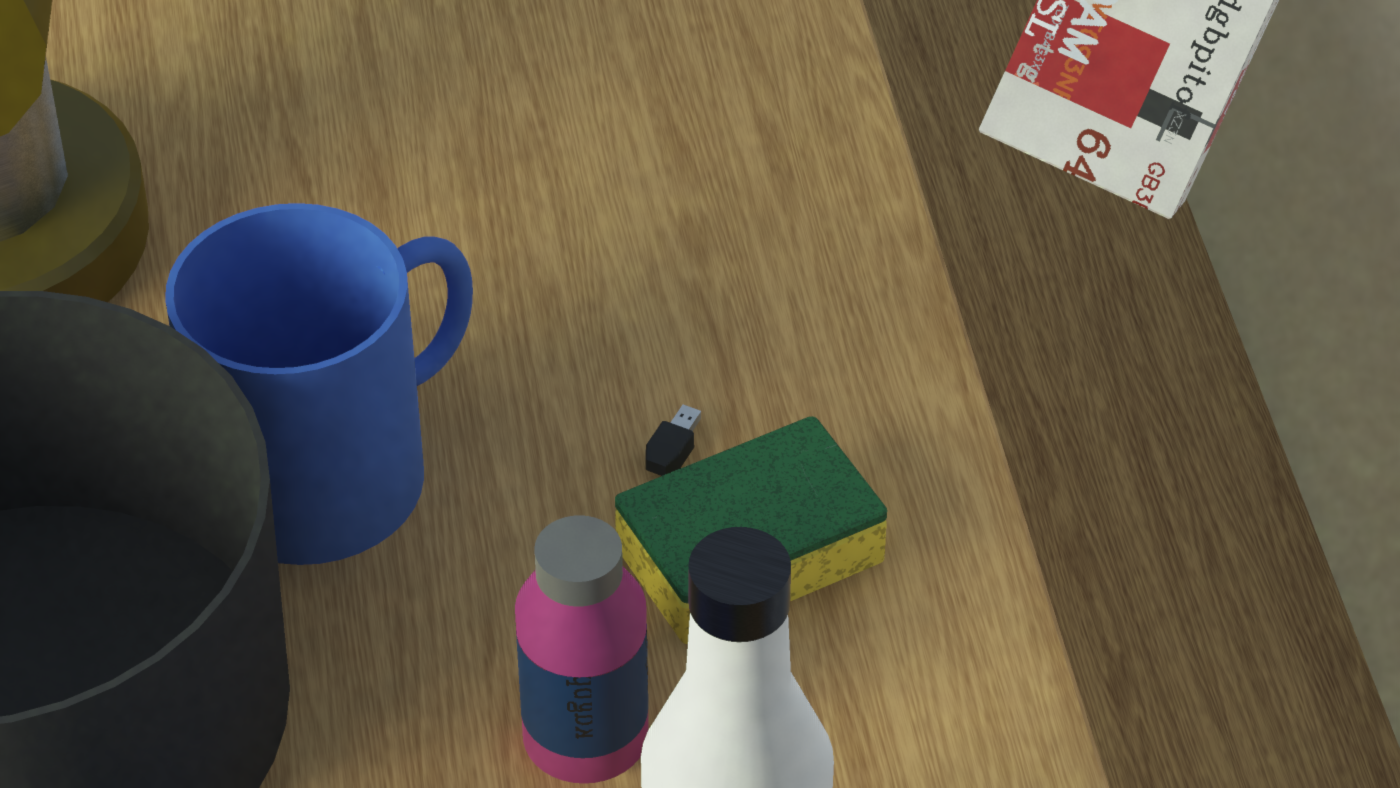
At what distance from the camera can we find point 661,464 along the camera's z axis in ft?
4.383

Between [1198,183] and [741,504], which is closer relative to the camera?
[741,504]

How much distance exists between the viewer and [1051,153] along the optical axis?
1336mm

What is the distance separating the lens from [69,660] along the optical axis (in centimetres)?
127.5

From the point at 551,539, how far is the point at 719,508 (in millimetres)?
121

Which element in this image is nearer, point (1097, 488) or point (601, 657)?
point (601, 657)

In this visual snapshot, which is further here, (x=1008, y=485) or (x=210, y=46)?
(x=210, y=46)

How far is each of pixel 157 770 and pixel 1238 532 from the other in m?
1.091

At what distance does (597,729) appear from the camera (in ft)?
4.001

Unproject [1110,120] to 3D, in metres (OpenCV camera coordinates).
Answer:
(0.158, -0.105, 1.330)

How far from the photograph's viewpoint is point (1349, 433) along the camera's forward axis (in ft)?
6.688

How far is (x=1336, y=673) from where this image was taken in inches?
80.94

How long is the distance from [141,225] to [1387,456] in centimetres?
84.1

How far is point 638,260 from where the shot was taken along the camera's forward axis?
4.673 feet

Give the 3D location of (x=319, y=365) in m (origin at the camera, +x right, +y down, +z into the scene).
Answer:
(-0.136, -0.010, 1.238)

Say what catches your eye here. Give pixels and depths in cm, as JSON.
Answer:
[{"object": "plug", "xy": [672, 442], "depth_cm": 134.1}, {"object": "sponge", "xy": [757, 492], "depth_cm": 129.6}]

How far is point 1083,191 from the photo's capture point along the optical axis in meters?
2.340

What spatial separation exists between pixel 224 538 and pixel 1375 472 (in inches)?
35.59
